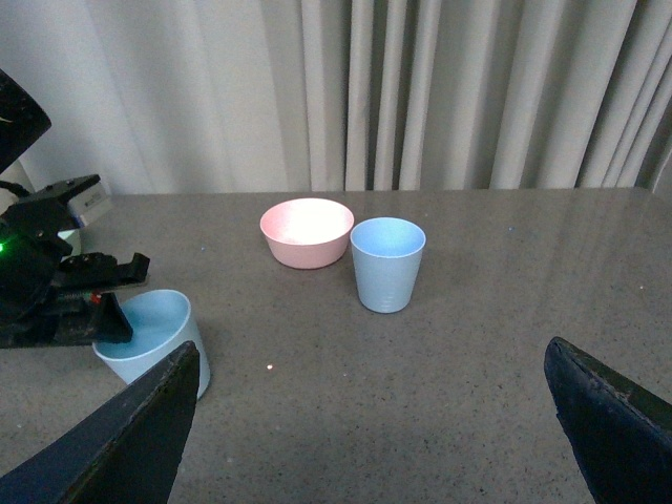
**what's the real distance point 233,259 to the held cup @ 149,336
Give it in cm.**
Straight line: 19.3 centimetres.

**Judging by depth only, is point 426,410 nearer to the viewer than point 316,35?**
yep

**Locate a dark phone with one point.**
There isn't a dark phone in this view.

**Depth to point 552,355, please. Give it in cm.**
9.7 centimetres or so.

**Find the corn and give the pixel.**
I don't see the corn anywhere in the frame.

